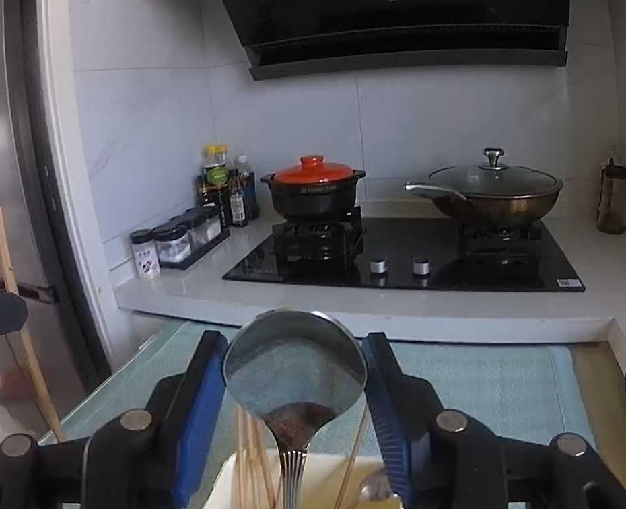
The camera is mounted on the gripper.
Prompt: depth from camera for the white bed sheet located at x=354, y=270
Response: No white bed sheet in view, so I can't say.

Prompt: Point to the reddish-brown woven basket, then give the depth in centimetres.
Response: This photo doesn't show any reddish-brown woven basket.

